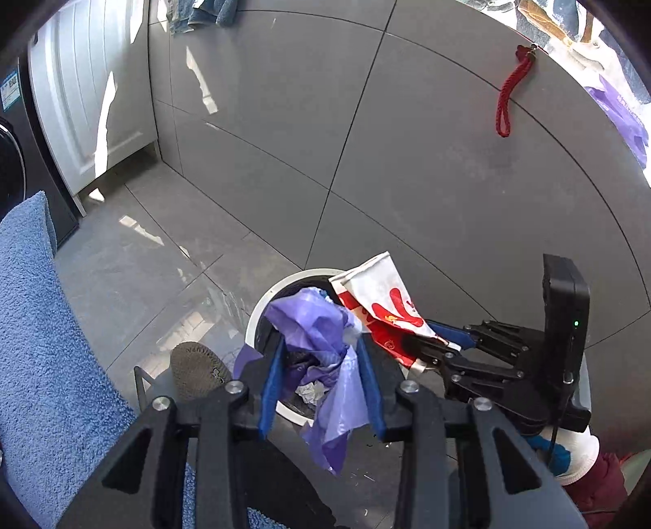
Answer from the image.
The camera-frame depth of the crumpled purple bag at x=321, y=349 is 10.2 centimetres.
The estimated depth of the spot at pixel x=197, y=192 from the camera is 78.0 centimetres.
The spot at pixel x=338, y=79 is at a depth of 28.1 centimetres.
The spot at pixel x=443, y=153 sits 27.7 centimetres from the camera.
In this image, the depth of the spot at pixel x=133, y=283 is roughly 56.9 centimetres.
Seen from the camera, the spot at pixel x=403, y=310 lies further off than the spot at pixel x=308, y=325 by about 11.9 centimetres.
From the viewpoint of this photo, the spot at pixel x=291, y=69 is 30.1 centimetres away.
